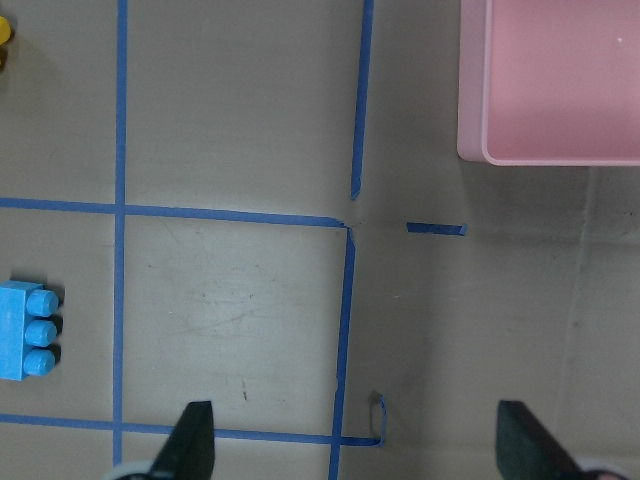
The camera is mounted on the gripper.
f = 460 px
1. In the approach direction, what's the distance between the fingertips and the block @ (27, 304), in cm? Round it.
30
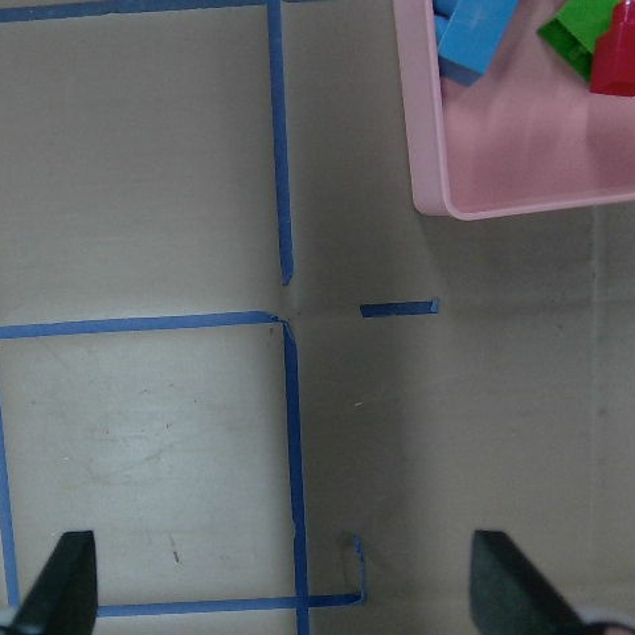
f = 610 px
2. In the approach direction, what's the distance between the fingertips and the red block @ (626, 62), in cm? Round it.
26
